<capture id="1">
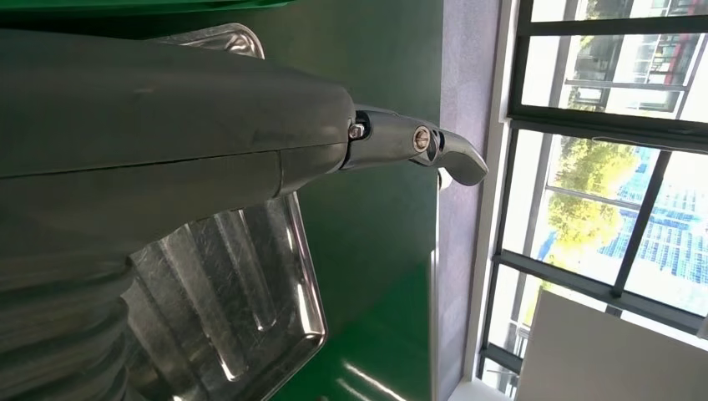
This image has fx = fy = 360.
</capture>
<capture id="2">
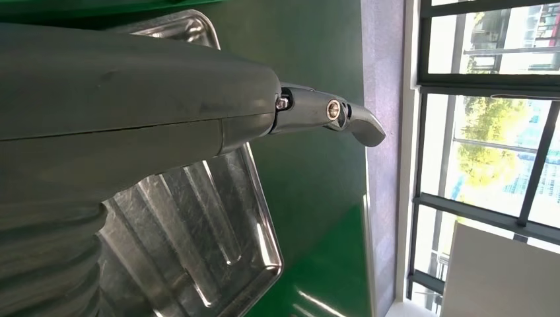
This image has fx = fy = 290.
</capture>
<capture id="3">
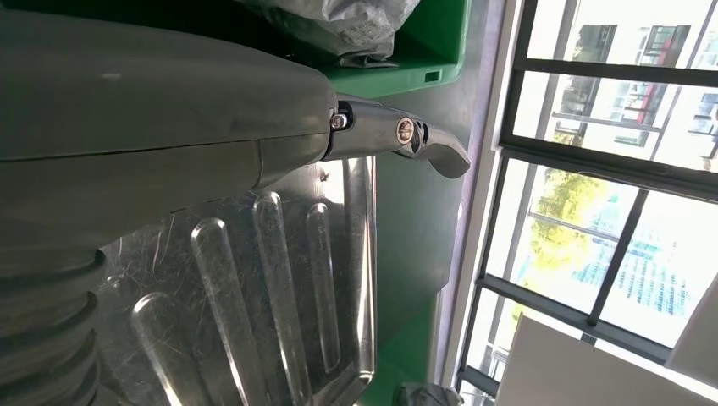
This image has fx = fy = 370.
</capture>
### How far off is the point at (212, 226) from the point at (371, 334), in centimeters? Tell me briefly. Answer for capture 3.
Around 23.0 cm.

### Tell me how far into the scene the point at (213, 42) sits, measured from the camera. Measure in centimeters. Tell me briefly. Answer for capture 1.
It's 24.2 cm away.

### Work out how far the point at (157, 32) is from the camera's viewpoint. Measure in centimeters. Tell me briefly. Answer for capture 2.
It's about 22.6 cm away.

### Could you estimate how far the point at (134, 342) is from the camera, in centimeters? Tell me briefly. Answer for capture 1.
It's roughly 26.6 cm from the lens.

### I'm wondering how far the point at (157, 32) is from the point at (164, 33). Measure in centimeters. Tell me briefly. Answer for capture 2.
They're about 0.6 cm apart.

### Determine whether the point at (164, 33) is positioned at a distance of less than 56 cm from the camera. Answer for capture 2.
Yes.

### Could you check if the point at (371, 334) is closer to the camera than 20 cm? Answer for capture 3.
No.

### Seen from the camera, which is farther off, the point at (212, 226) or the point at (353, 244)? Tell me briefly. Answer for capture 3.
Looks like the point at (353, 244).

